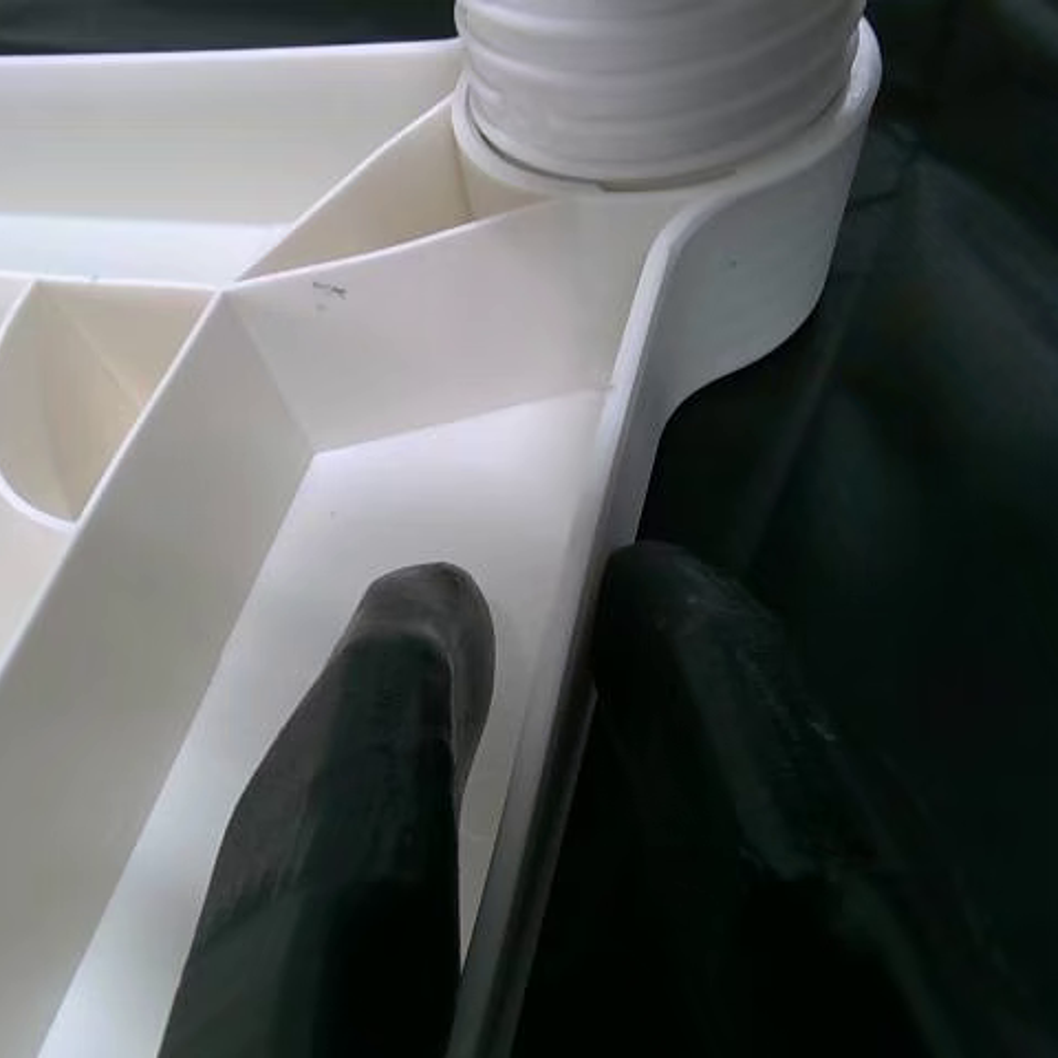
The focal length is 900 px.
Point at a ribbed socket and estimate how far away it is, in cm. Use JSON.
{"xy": [666, 78], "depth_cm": 10.1}
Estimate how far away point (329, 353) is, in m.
0.14
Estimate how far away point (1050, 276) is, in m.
0.14
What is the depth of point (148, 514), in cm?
12.1
